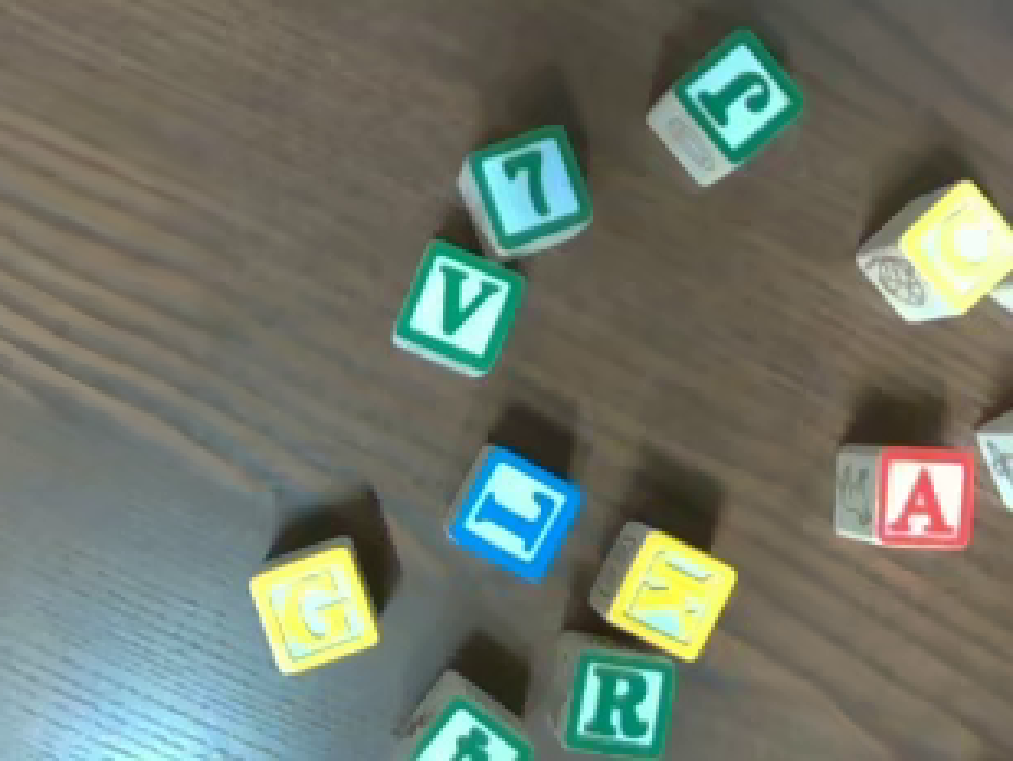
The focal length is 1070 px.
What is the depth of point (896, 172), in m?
0.343
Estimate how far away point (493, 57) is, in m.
0.334
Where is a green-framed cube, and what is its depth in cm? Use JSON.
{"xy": [519, 178], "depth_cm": 30.6}
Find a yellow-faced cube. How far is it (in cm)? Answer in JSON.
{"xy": [309, 588], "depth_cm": 30.5}
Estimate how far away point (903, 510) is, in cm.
31.6
